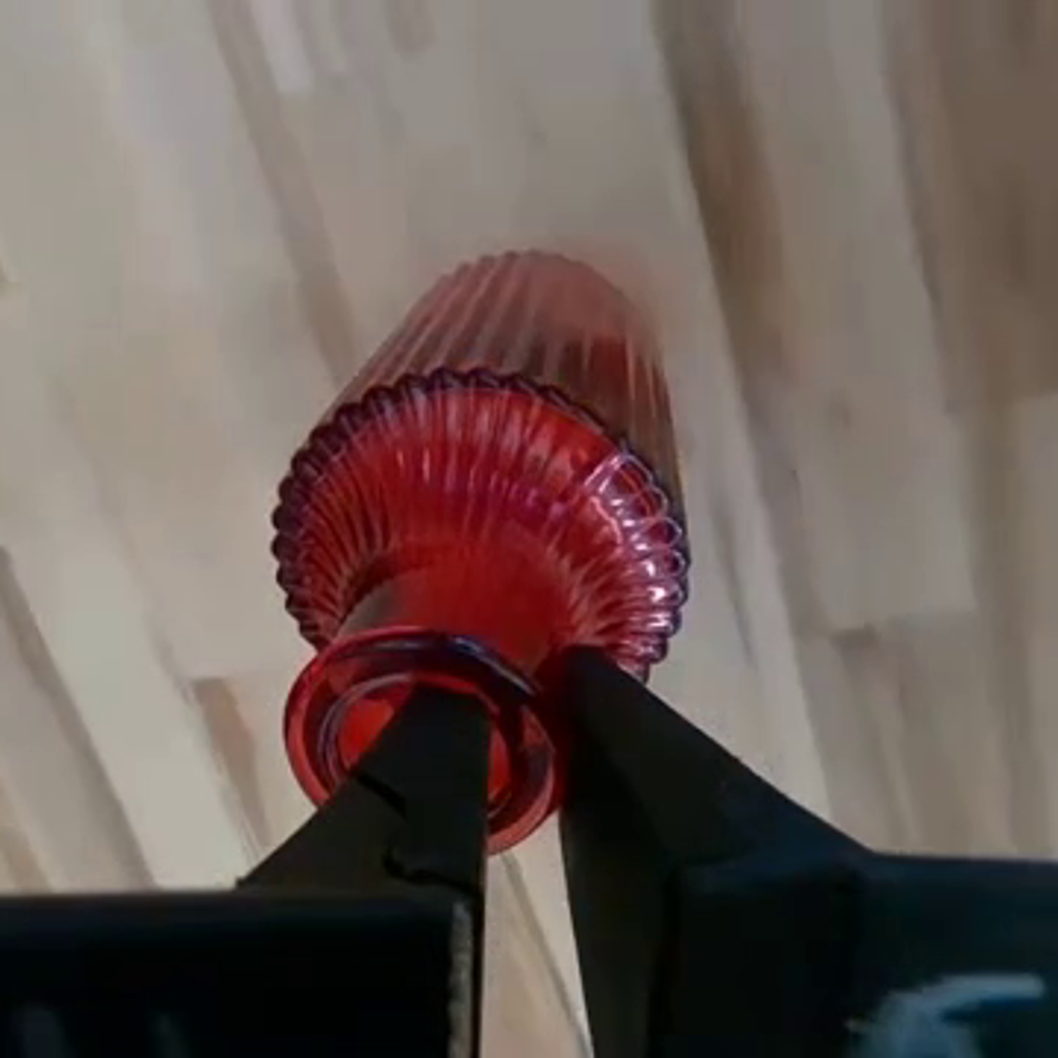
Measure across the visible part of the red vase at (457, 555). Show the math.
True size: about 5.4 cm
Edges: (281, 566), (683, 541)
Size in pixels = sqrt((683 - 281)^2 + (566 - 541)^2) = 403 px
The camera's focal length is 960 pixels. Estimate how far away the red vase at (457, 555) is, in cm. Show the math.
Depth = focal length * true size / size in pixels = 960 * 5.4 / 403 = 12.9 cm
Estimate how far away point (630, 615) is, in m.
0.127
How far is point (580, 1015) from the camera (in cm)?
31.1
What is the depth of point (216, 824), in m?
0.318
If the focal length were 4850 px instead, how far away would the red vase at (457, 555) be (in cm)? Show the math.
Depth = focal length * true size / size in pixels = 4850 * 5.4 / 403 = 65.0 cm
